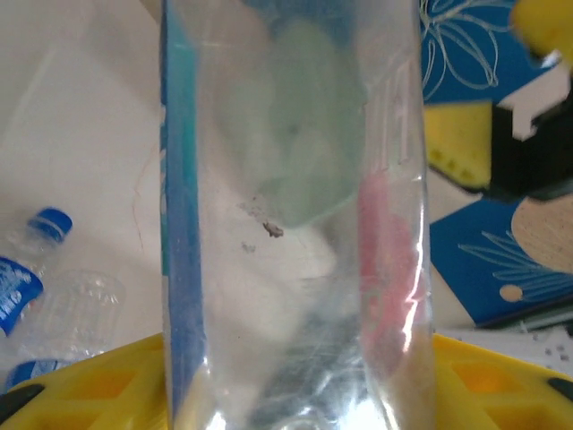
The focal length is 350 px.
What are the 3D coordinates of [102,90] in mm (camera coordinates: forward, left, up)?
(467, 247, 167)

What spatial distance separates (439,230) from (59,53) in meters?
0.643

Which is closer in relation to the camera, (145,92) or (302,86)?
(302,86)

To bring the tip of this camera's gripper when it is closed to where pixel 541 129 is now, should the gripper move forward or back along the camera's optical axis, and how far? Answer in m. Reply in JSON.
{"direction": "forward", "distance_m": 0.127}

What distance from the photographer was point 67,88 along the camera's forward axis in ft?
1.407

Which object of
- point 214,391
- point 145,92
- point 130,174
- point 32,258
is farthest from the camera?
point 145,92

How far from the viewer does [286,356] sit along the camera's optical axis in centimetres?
6.7

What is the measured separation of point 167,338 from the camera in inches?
2.47

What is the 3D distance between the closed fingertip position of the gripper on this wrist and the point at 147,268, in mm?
336

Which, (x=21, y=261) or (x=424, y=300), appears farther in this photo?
(x=21, y=261)

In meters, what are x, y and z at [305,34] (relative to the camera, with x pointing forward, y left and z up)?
(0.075, -0.004, 0.039)

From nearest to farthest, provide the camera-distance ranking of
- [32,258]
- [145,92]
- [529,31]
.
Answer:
[529,31]
[32,258]
[145,92]

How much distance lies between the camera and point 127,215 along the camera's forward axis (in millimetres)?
404

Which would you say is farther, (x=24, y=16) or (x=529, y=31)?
(x=24, y=16)

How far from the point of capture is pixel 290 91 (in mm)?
74

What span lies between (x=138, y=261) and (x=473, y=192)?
0.332 m

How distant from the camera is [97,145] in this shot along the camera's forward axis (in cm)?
42.0

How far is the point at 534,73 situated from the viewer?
19.66 inches

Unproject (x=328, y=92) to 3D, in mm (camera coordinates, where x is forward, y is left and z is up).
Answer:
(74, -9, 26)

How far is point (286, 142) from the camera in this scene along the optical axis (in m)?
0.073

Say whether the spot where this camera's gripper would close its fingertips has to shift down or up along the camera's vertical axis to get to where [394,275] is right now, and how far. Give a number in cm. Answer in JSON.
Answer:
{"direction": "up", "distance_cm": 2.3}

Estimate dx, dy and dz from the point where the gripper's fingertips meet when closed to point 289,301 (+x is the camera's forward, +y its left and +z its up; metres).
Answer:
(-0.025, 0.001, 0.018)

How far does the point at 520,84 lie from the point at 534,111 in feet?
0.151

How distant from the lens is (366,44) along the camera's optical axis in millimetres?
75

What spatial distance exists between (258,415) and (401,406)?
0.088ft

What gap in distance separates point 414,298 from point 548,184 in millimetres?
188

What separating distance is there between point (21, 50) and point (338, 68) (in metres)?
0.495
